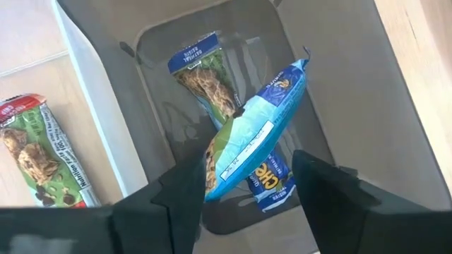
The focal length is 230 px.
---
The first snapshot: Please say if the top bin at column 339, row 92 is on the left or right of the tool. right
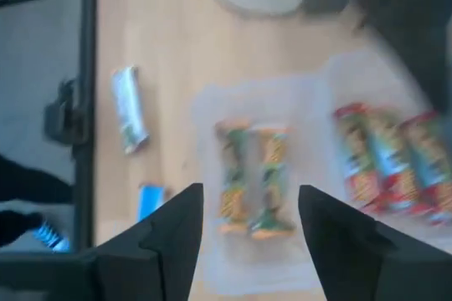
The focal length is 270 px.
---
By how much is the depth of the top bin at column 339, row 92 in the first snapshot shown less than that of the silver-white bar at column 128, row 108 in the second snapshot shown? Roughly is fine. 200 mm
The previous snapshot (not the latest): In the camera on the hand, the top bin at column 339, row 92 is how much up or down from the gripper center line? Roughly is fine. 22 mm up
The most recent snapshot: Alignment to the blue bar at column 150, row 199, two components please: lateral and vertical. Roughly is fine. 105 mm to the left, 114 mm down
